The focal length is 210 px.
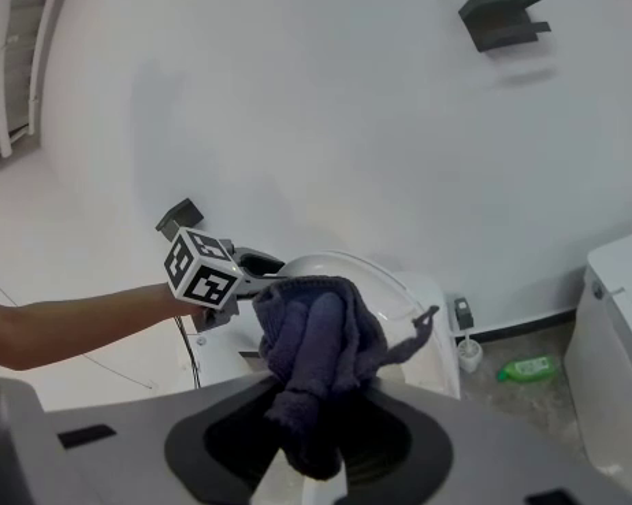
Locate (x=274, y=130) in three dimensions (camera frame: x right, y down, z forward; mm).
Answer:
(-109, -329, 515)

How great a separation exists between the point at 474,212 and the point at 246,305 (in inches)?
41.34

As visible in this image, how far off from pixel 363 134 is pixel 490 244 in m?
0.475

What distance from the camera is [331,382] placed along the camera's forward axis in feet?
0.261

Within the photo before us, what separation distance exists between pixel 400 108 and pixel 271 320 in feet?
1.722

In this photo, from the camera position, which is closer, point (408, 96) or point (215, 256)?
point (215, 256)

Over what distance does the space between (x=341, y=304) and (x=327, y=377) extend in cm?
3.6

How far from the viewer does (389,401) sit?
6.5cm

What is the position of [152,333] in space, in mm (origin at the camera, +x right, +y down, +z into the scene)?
(-1124, 533, 1124)

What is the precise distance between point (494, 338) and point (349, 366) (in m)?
1.037

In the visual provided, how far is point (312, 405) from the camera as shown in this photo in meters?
0.071

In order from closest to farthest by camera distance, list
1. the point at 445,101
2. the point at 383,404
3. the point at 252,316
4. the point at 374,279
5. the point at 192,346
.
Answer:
the point at 383,404 < the point at 374,279 < the point at 445,101 < the point at 192,346 < the point at 252,316

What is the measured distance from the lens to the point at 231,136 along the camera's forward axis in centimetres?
54.7

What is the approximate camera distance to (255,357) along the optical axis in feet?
4.779

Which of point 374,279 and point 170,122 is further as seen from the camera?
point 170,122

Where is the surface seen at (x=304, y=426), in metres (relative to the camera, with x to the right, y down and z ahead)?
(-0.004, 0.069, 0.066)

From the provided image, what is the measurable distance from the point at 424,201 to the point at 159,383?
1963 millimetres

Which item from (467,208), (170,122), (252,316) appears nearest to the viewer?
(467,208)

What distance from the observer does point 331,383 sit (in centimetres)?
7.9

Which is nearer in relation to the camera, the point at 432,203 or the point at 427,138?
the point at 427,138

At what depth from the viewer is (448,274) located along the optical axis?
24.14 inches

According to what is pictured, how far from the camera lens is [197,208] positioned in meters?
0.739

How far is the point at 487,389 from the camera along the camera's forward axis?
57.7cm
